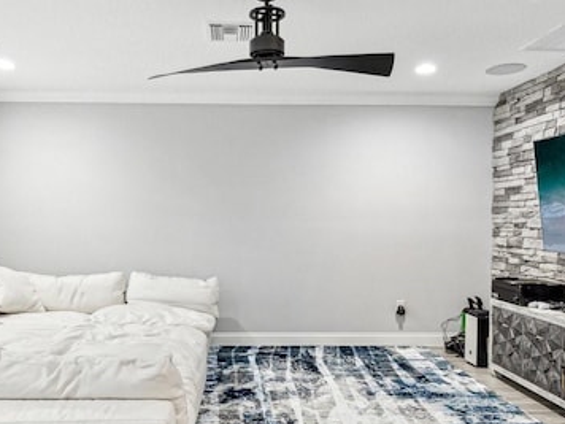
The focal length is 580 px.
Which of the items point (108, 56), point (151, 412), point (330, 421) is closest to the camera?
point (151, 412)

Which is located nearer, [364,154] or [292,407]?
[292,407]

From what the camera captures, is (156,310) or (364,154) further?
(364,154)

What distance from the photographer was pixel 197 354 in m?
3.75

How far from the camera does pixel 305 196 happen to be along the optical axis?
19.3ft

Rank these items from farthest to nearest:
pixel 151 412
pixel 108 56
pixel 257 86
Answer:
pixel 257 86
pixel 108 56
pixel 151 412

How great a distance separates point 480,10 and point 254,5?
1.35 meters

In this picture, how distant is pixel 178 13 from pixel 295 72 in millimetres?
1563

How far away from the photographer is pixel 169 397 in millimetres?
2067

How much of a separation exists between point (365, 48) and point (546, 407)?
2.85 meters

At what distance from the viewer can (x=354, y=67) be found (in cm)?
335

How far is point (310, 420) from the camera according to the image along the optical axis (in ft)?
12.1

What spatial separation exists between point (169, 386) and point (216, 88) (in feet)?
13.1

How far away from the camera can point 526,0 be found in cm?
346

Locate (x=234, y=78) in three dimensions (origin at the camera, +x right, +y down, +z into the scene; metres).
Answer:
(-0.45, -1.20, 5.27)

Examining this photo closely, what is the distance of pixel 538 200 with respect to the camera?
16.4ft

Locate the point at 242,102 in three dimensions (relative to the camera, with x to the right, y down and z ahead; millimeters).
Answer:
(-414, -1089, 5838)

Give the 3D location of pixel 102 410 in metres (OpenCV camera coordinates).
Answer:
(-0.62, 0.68, 1.91)

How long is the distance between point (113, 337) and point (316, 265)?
8.60ft

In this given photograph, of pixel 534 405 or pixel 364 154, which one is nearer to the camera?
pixel 534 405

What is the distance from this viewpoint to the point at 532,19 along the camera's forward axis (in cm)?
379

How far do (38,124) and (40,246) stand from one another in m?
1.22

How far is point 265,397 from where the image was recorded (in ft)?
13.5
